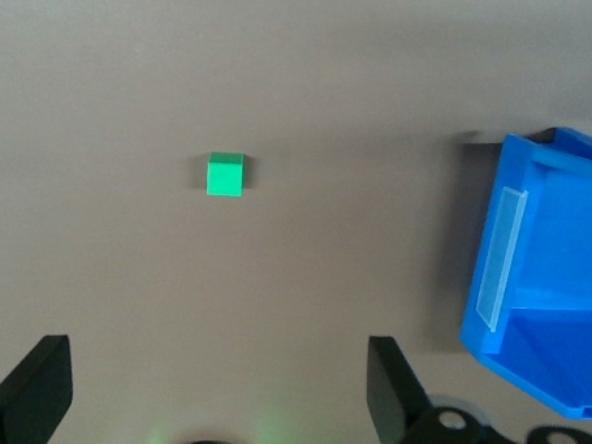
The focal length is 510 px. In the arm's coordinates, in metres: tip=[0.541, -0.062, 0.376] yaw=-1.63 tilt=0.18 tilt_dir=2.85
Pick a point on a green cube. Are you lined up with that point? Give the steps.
Green cube: at (224, 166)
Going straight down, the gripper lands at: (257, 144)
Error right in the picture ≈ -0.031 m
Error up in the picture ≈ -0.016 m
Picture right, in the arm's axes = (cos(yaw), sin(yaw)) = (cos(-1.63), sin(-1.63)) = (-0.059, -0.998)
Picture up, in the arm's axes = (-sin(yaw), cos(yaw)) = (0.998, -0.059)
Move = error right × picture right + error up × picture up = -0.031 × (-0.059, -0.998) + (-0.016) × (0.998, -0.059) = (-0.014, 0.032) m
Goal = tip + move = (0.541, -0.062) + (-0.014, 0.032) = (0.527, -0.030) m
Length of the move = √((-0.014)² + 0.032²) = 0.035 m
Lined up (within 0.02 m)? 0.035 ≥ 0.02, so no
